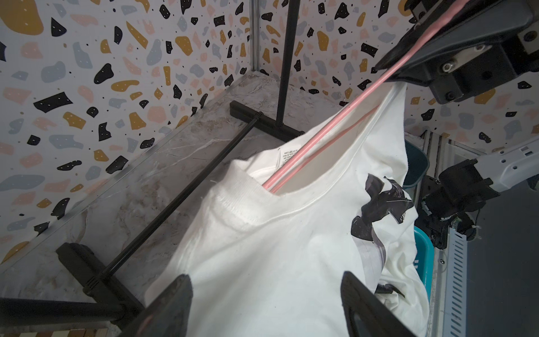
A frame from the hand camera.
lateral correction for the low bar @ x=182, y=195: Left
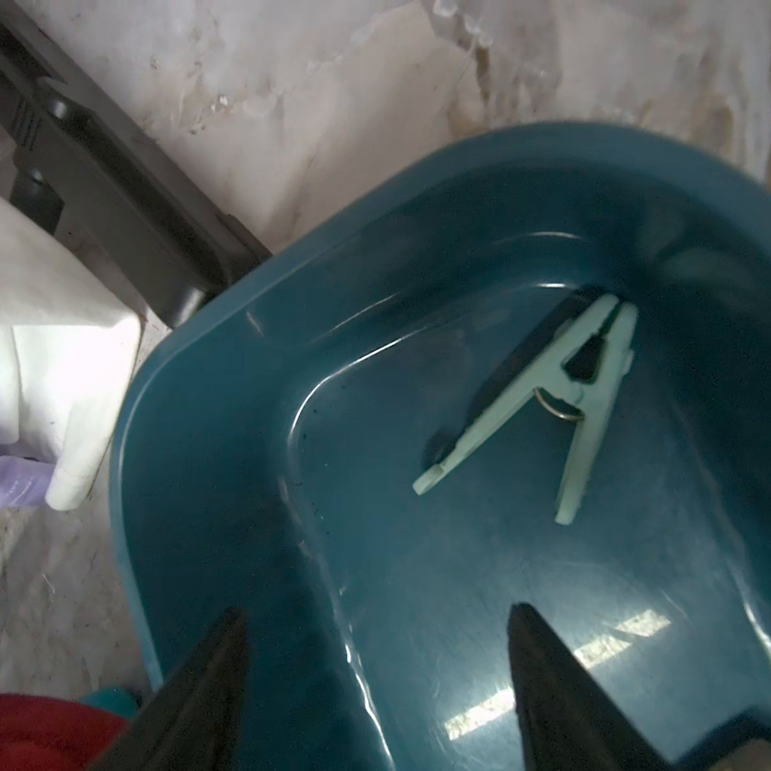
lateral correction for the mint clothespin @ x=527, y=387: Right
